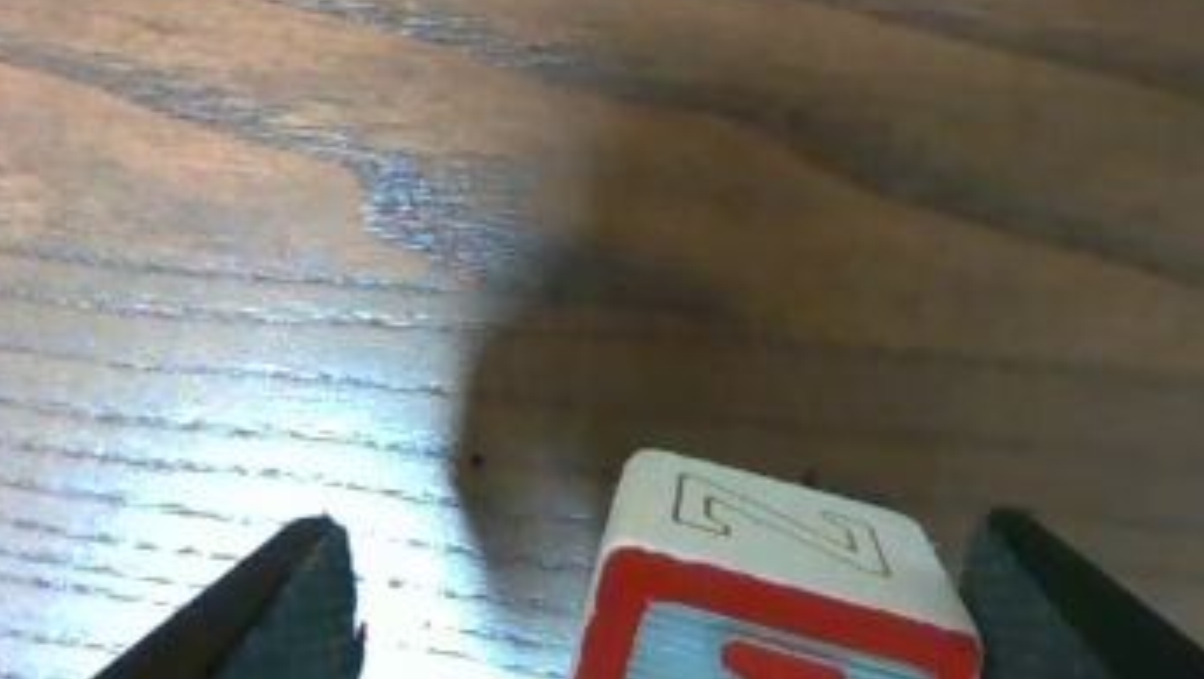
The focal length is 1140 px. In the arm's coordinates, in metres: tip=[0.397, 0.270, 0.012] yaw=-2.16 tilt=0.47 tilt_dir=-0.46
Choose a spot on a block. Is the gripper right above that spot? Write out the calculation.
Block: pixel (775, 677)
Going straight down, the gripper lands at: (641, 603)
Gap right in the picture ~ 0.010 m
Gap up in the picture ~ -0.003 m
Picture right, in the arm's axes = (cos(yaw), sin(yaw)) = (cos(-2.16), sin(-2.16)) = (-0.556, -0.831)
Picture up, in the arm's axes = (-sin(yaw), cos(yaw)) = (0.831, -0.556)
Move = gap right * picture right + gap up * picture up = 0.010 * (-0.556, -0.831) + (-0.003) * (0.831, -0.556) = (-0.008, -0.007) m
Target = tip + move = (0.397, 0.270) + (-0.008, -0.007) = (0.389, 0.263) m
Length of the move = sqrt((-0.008)**2 + (-0.007)**2) = 0.011 m
Lined up (within 0.02 m)? 0.011 < 0.02, so yes
